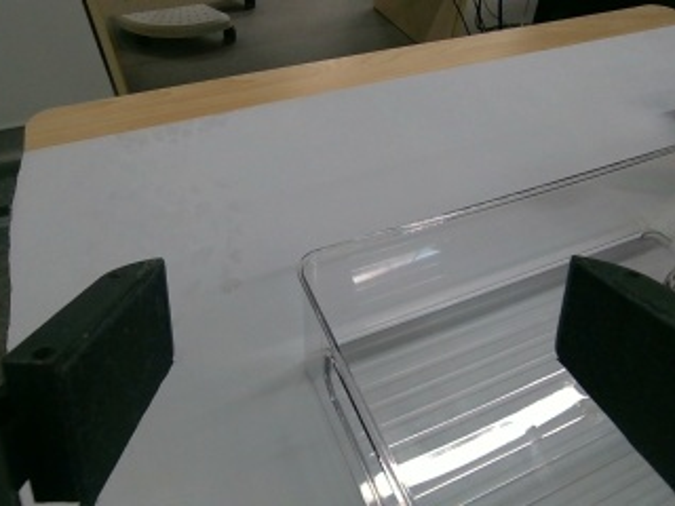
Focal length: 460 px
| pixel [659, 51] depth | 50 centimeters |
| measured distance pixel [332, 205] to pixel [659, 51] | 43 centimeters |
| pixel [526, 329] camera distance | 26 centimeters |
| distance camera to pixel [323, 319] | 16 centimeters |
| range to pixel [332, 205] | 32 centimeters |
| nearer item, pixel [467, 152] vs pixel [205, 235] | Pixel [205, 235] |
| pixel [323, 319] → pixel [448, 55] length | 45 centimeters |
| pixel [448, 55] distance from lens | 51 centimeters |
